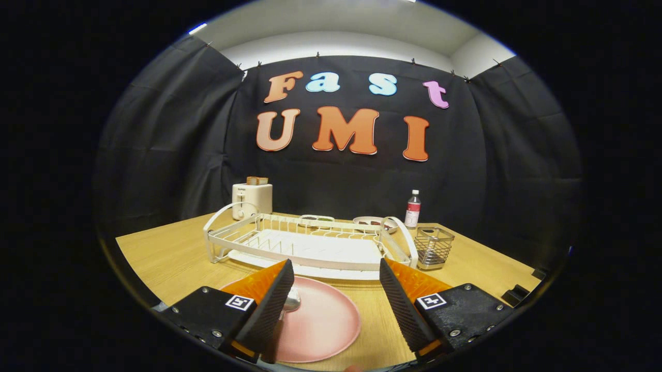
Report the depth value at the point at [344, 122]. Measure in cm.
It's roughly 87.1 cm from the lens.
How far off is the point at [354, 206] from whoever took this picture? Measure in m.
0.888 m from the camera.
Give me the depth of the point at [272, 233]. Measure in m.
I'd estimate 0.481 m.
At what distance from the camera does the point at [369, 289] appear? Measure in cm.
The camera is 25.9 cm from the point at [369, 289].
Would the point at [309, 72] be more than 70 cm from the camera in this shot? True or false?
true
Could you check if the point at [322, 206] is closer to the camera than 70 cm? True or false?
false
